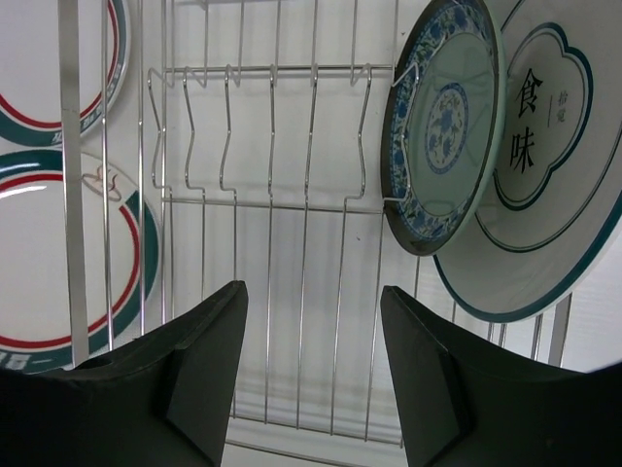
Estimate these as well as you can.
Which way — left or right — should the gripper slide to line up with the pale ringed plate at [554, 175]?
right
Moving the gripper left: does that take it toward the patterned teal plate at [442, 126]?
nope
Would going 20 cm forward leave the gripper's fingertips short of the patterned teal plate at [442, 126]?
nope
